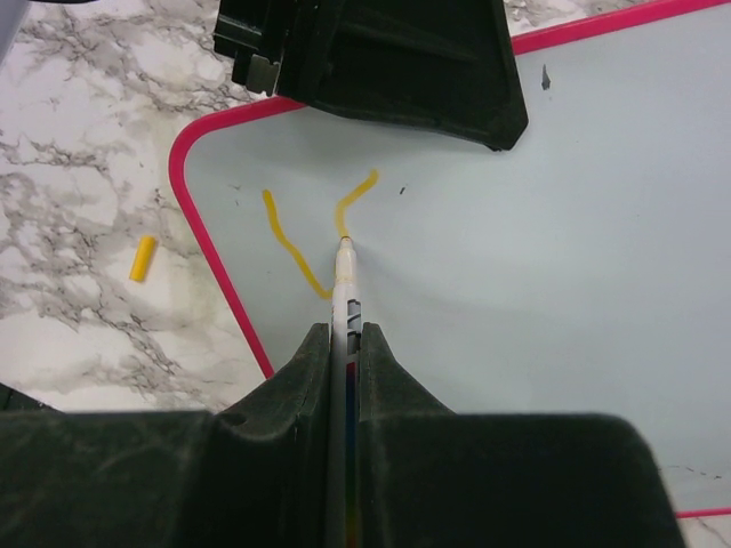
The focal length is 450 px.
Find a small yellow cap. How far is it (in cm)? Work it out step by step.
Position in the image: (145, 248)
Edges: (136, 280), (149, 236)
Apparent span = √((149 - 136)² + (280 - 236)²) = 46 px
Physical span ≈ 4.2 cm
Depth = focal length × physical span / apparent span = 450 × 4.2 / 46 = 41.1 cm
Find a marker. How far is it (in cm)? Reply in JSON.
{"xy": [346, 299], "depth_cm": 15.3}
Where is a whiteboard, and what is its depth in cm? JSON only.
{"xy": [549, 274], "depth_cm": 18.8}
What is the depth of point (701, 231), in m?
0.177
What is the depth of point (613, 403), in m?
0.232
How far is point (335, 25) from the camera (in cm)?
10.9
